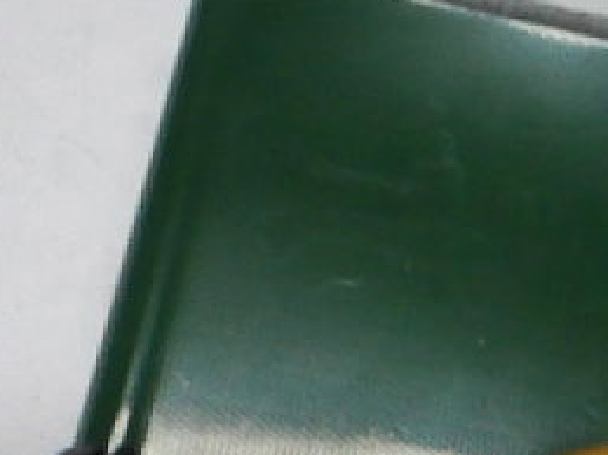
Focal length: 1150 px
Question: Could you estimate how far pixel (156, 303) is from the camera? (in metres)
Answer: 0.179

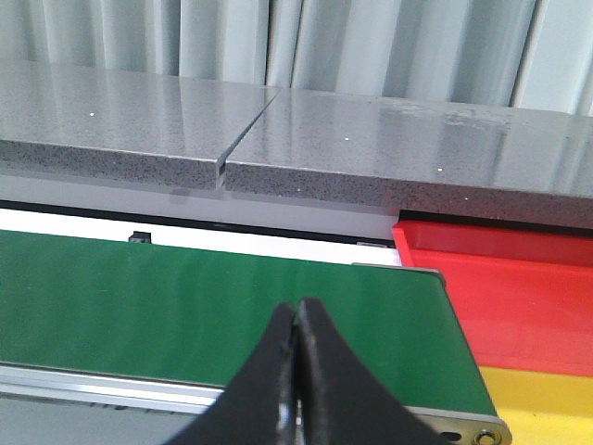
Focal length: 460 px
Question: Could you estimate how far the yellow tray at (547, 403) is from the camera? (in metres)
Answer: 0.340

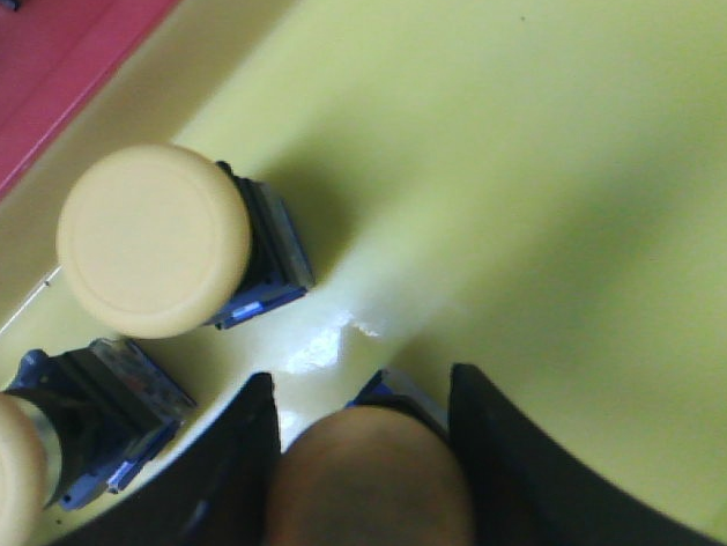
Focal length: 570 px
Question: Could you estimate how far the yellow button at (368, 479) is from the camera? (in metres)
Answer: 0.097

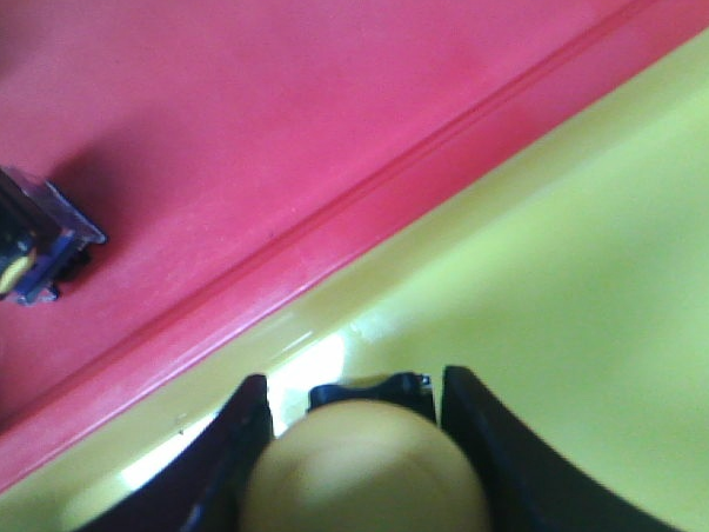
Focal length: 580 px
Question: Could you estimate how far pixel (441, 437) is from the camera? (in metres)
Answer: 0.091

